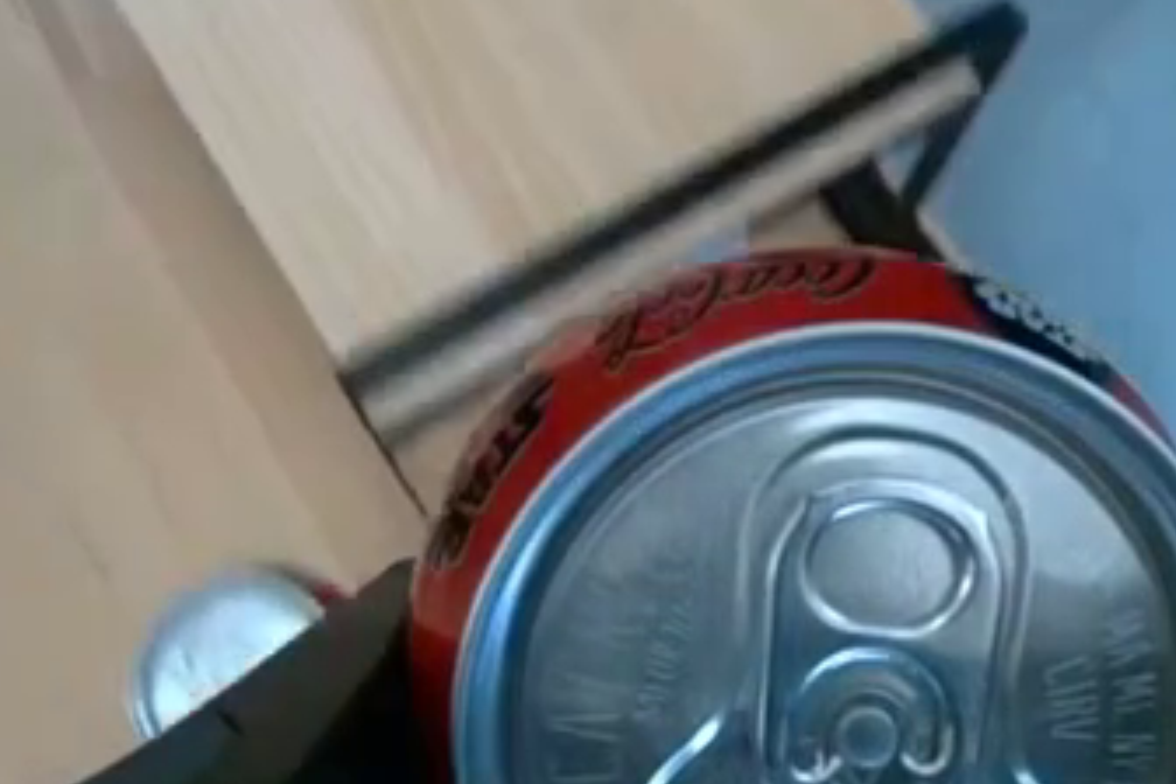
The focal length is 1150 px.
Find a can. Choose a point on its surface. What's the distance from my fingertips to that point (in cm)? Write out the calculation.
Where the fingertips would meet: pixel (806, 642), depth ≈ 10.9 cm
Can: pixel (239, 617), depth ≈ 29.5 cm
Ahead = object depth − fingertip depth = 29.5 − 10.9 = 18.6 cm
Right of the fingertips ≈ -12.8 cm
Down from the fingertips ≈ 2.5 cm
Total distance = √(ahead² + right² + down²) = √(18.6² + (-12.8)² + 2.5²) = 22.7 cm
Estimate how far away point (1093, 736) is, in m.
0.075
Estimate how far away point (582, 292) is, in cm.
27.4
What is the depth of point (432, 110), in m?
0.313
